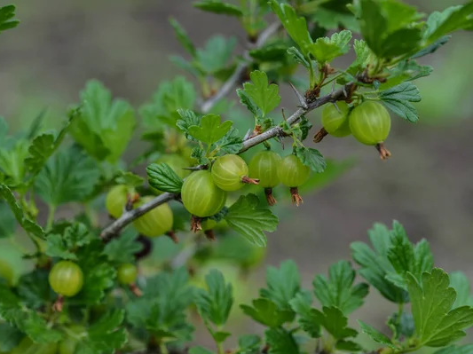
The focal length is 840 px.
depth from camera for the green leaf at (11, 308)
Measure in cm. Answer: 31.5 cm.
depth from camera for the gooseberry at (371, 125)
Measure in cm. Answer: 27.2 cm.
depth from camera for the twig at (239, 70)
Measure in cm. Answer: 39.7 cm.
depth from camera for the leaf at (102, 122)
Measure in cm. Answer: 36.9 cm.
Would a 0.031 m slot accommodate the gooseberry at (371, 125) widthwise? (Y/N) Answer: Y.
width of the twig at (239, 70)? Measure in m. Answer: 0.004 m.
